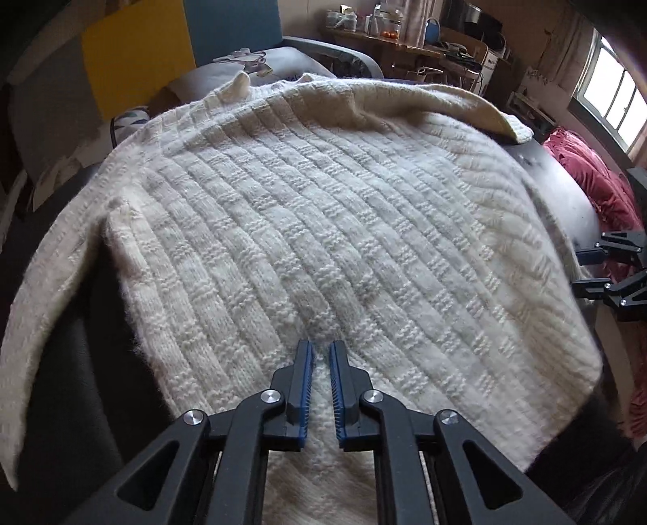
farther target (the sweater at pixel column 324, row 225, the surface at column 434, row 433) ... the sweater at pixel column 324, row 225
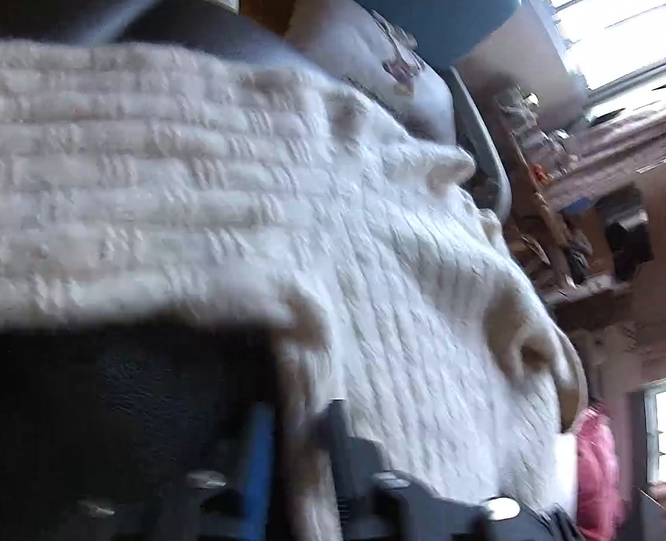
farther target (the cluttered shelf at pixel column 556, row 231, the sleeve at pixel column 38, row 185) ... the cluttered shelf
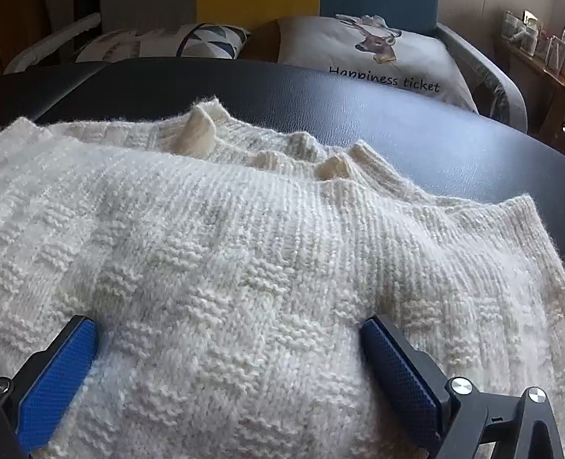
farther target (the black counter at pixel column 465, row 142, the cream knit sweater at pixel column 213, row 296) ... the black counter
